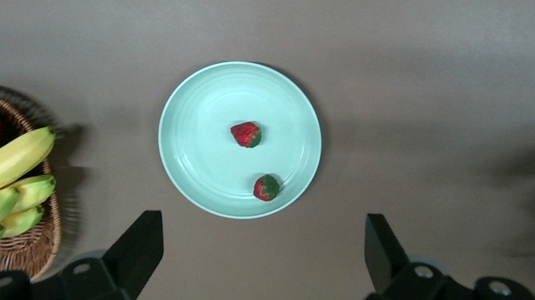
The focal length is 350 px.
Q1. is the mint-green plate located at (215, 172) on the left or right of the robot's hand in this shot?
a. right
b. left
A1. b

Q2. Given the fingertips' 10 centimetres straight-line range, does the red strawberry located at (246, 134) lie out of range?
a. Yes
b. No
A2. a

